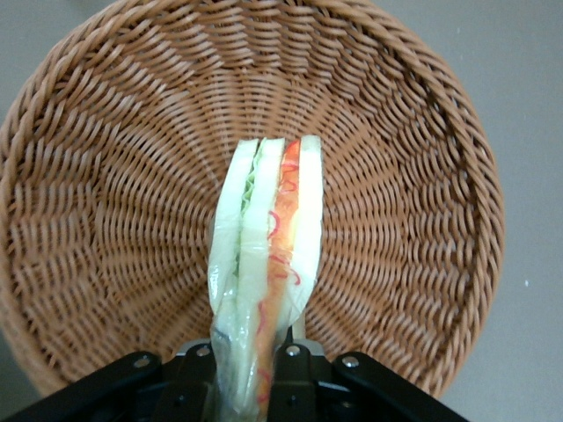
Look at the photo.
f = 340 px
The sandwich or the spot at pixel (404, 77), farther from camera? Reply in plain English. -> The spot at pixel (404, 77) is the farther one.
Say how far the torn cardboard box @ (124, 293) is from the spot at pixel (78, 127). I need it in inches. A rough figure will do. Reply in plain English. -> I can't answer that: there isn't a torn cardboard box in the photo.
